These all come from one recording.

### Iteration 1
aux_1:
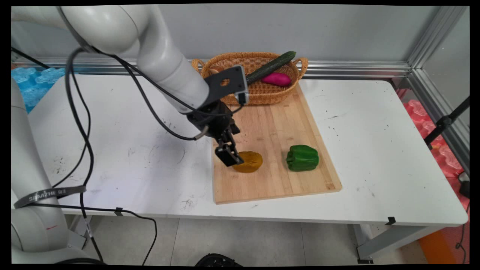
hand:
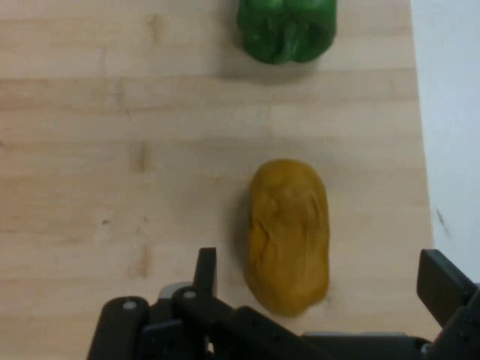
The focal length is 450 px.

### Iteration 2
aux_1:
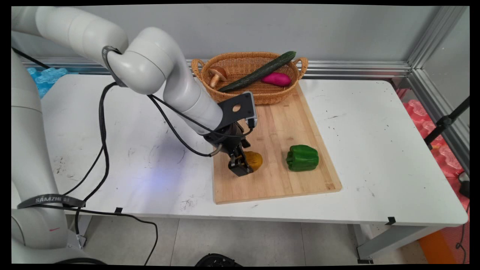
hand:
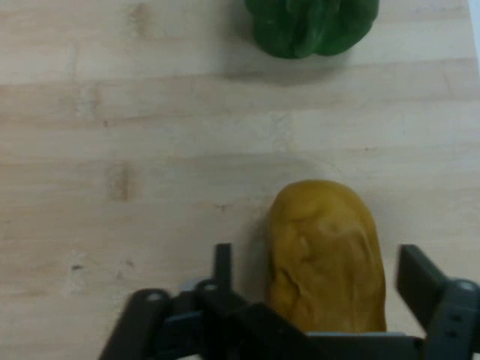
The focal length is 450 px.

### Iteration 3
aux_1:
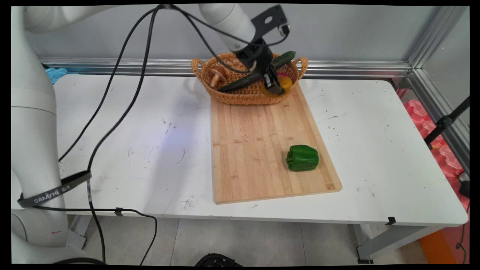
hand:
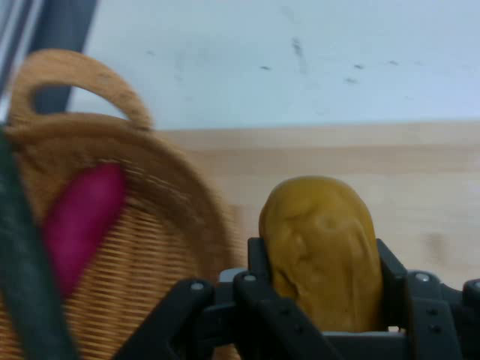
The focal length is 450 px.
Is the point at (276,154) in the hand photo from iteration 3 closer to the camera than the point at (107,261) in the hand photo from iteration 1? No
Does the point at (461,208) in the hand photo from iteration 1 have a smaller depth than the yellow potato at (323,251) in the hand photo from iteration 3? No
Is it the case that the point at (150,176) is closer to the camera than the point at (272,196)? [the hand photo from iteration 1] No
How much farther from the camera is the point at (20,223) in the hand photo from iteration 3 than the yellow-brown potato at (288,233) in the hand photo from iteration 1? 6.5cm
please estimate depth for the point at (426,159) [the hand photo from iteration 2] Approximately 24.1cm
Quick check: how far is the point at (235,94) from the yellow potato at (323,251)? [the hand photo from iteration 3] Approximately 27.8cm
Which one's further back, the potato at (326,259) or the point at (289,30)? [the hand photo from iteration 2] The point at (289,30)
